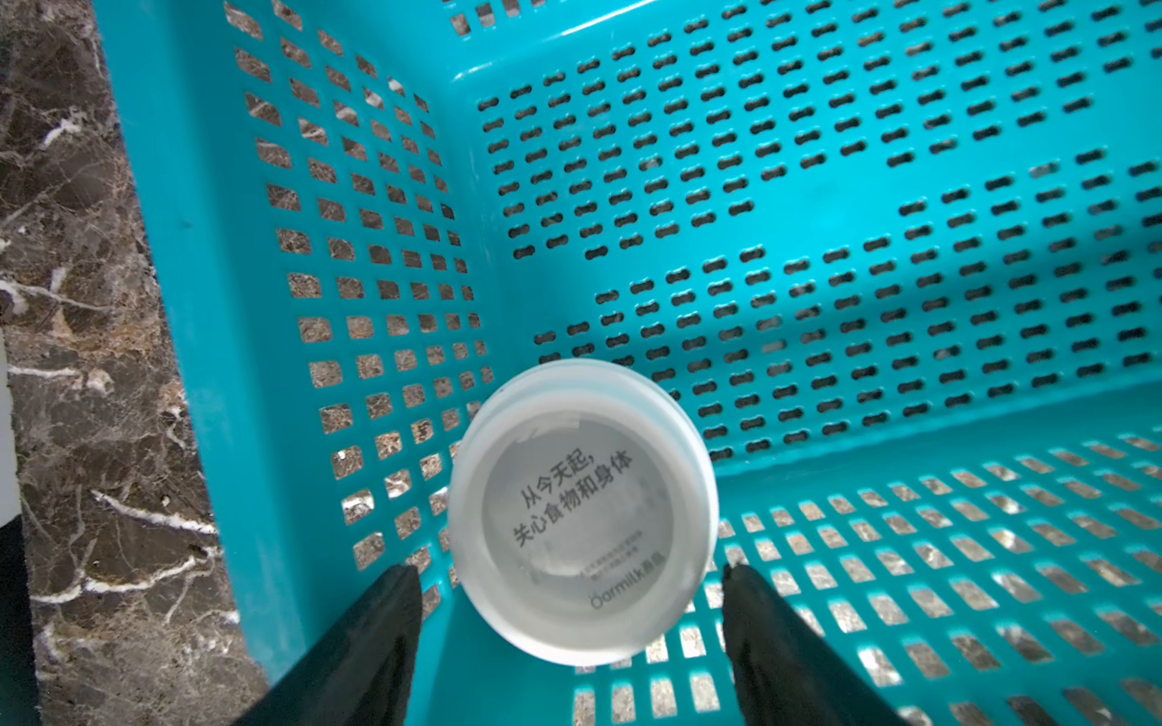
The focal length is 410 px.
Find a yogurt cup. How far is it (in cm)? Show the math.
Location: (583, 492)
Endpoints: (450, 524), (717, 501)
Span in pixels = sqrt((717 - 450)**2 + (524 - 501)**2) = 268 px
True span ~ 6.8 cm
Distance from the camera = focal length * true span / span in pixels = 410 * 6.8 / 268 = 10.4 cm
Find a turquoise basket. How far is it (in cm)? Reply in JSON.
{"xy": [829, 207], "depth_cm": 16.1}
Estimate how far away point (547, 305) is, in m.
0.178
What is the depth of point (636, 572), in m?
0.104
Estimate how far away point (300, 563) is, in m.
0.083
